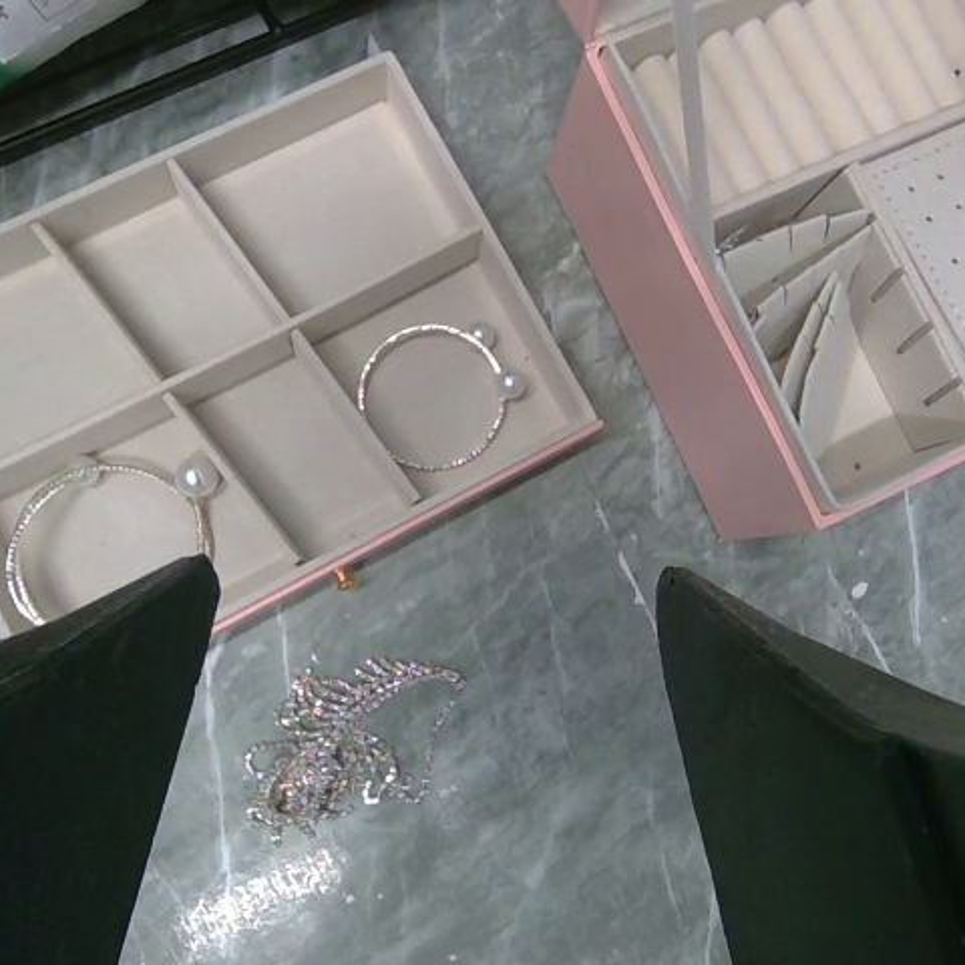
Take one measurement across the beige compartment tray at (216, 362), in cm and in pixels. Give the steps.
Physical span ~ 16.7 cm
Edge pixels: (125, 172), (324, 576)
Apparent span = sqrt((324 - 125)**2 + (576 - 172)**2) = 450 px
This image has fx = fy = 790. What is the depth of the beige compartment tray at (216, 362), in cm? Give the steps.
Distance = focal length * physical span / apparent span = 790 * 16.7 / 450 = 29.3 cm
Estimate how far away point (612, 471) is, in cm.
31.7
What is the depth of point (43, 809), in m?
0.09
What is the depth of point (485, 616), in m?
0.31
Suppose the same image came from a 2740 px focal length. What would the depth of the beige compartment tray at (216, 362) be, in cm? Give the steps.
Distance = focal length * physical span / apparent span = 2740 * 16.7 / 450 = 101.7 cm
